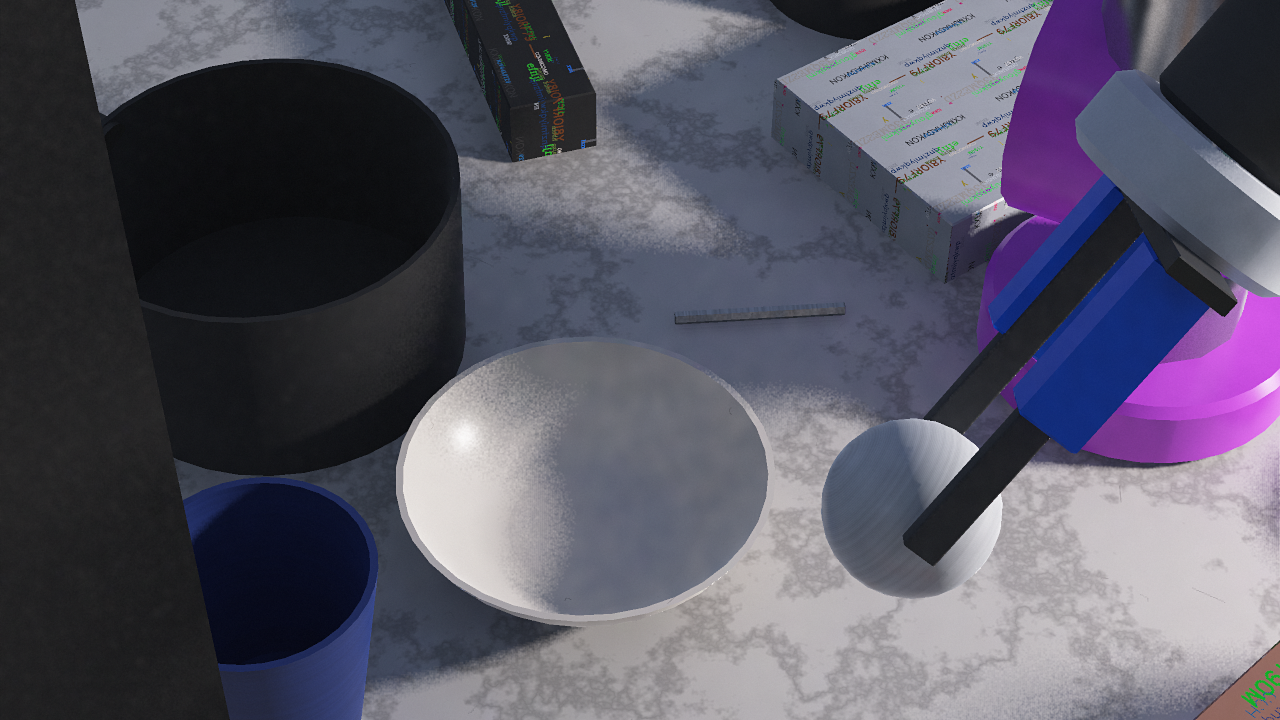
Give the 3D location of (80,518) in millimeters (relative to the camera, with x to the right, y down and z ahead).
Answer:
(-144, 41, 589)

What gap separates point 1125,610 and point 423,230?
0.36 meters

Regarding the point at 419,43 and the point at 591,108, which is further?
the point at 419,43

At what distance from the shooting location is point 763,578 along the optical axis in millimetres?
942

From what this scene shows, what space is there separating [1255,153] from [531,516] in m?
0.41

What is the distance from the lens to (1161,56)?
874 mm

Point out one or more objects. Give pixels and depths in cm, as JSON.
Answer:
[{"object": "ball", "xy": [893, 500], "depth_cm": 67.2}]

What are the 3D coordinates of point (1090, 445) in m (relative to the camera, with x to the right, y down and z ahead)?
(0.194, 0.037, 0.983)

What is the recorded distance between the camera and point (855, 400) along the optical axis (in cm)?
101.2

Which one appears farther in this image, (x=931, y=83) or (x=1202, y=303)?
(x=931, y=83)

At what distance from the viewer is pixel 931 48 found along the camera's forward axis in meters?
1.13

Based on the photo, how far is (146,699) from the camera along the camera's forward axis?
0.65 m

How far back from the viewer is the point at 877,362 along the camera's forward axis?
1.03 m

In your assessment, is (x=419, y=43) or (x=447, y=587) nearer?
(x=447, y=587)

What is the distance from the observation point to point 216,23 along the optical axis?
1.20 meters

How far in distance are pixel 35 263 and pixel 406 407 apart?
1.521ft

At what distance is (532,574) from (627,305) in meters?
0.17

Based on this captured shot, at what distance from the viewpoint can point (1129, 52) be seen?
0.89 m
